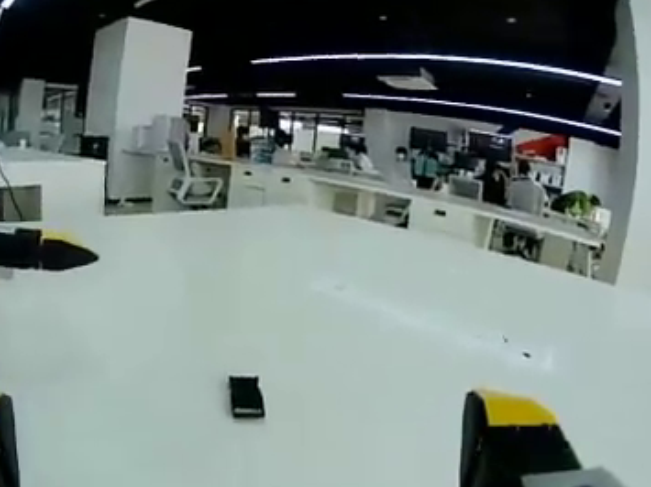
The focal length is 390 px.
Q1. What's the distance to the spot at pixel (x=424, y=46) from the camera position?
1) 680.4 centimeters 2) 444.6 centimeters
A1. 2

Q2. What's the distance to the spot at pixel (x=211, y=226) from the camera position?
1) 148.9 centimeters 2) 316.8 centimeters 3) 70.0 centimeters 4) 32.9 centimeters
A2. 3

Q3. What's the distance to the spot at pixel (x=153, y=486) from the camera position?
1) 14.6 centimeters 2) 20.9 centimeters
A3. 1

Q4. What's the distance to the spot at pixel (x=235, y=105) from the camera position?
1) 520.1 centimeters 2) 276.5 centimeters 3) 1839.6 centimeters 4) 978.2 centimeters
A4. 1

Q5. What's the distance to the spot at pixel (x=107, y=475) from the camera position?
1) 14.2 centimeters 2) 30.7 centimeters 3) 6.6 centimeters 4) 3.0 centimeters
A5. 1

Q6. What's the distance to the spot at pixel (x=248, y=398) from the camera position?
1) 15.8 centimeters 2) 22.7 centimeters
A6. 2

